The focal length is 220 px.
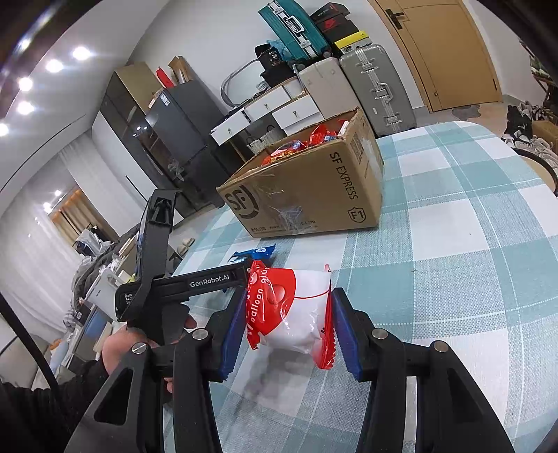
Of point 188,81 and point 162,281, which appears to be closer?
point 162,281

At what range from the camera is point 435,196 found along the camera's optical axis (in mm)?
204

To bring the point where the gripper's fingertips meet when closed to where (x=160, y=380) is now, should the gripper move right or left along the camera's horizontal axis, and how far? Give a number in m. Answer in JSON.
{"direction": "left", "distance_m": 0.052}

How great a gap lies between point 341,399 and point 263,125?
2.364 m

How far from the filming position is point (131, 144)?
6.915 ft

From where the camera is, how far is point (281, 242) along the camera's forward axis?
30.7 cm

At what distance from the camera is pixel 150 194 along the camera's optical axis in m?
2.719

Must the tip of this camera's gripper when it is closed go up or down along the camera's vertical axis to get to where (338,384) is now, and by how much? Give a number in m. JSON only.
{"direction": "down", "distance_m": 0.068}

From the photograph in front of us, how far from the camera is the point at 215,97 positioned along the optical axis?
1.908m

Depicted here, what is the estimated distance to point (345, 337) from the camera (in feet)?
0.280

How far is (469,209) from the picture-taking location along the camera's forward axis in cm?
16.2

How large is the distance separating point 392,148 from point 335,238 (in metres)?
0.226

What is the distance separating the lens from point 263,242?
1.093 ft

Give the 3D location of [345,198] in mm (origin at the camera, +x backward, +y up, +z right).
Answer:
(-208, 44, 57)

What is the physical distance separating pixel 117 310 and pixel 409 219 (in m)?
0.295

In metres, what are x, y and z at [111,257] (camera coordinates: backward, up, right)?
(-1.265, -0.127, -1.411)

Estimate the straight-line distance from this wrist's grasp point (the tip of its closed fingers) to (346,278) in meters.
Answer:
0.090

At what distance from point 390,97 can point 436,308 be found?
1.555 m

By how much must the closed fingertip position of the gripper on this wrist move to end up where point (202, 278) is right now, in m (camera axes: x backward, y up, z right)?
(-0.045, 0.004, -0.077)

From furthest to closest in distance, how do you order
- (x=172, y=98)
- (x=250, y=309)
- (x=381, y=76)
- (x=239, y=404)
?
1. (x=172, y=98)
2. (x=381, y=76)
3. (x=239, y=404)
4. (x=250, y=309)

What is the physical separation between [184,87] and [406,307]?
2.519 metres

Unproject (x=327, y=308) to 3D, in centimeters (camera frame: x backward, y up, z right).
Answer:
(-11.6, -3.8, 2.2)

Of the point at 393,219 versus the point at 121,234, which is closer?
the point at 393,219

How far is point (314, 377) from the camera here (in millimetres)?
142

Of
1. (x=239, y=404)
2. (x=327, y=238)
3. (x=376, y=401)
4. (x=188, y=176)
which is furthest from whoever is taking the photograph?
(x=188, y=176)

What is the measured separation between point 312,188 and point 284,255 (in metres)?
0.102

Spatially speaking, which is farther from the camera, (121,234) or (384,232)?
(121,234)
